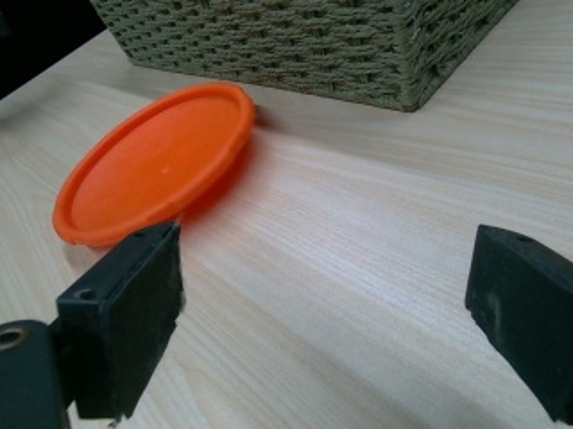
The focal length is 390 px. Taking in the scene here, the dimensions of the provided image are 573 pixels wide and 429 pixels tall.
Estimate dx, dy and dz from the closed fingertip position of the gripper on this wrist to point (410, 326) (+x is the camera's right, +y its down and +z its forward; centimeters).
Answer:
(3.7, 3.5, 3.1)

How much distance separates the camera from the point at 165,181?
258 mm

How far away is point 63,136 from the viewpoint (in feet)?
1.283

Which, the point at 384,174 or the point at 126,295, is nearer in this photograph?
the point at 126,295

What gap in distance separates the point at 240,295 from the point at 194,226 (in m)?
0.063

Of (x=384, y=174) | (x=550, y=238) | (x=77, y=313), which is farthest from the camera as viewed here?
(x=384, y=174)

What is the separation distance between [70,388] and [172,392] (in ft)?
0.349

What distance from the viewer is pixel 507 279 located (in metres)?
0.081

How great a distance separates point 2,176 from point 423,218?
40.0 centimetres

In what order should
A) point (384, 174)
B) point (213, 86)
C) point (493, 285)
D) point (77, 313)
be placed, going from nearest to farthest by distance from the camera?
point (77, 313)
point (493, 285)
point (384, 174)
point (213, 86)

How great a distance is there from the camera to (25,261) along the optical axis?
0.864ft

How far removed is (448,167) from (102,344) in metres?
0.169

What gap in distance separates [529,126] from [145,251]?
0.606ft

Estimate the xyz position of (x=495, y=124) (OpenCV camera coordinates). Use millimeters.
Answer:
(104, -45, 193)

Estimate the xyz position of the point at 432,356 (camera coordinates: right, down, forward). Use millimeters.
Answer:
(50, 49, 134)

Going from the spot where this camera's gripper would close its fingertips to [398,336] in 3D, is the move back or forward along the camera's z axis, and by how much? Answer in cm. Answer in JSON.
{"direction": "forward", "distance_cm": 3.0}

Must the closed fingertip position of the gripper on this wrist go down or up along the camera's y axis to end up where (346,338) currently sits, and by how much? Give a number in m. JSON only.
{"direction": "down", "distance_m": 0.041}

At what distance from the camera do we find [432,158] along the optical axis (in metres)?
0.194

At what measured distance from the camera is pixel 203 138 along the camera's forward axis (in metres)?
0.266

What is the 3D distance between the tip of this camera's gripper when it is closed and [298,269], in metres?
0.069

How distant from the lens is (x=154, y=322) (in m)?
0.080

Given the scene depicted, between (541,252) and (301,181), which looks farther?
(301,181)

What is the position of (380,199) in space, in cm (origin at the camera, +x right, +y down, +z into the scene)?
(4.6, -0.7, 18.9)

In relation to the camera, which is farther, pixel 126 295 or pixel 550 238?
pixel 550 238

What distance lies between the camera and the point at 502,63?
0.224 meters

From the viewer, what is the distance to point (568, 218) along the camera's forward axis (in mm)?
149

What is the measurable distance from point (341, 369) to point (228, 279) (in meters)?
0.072
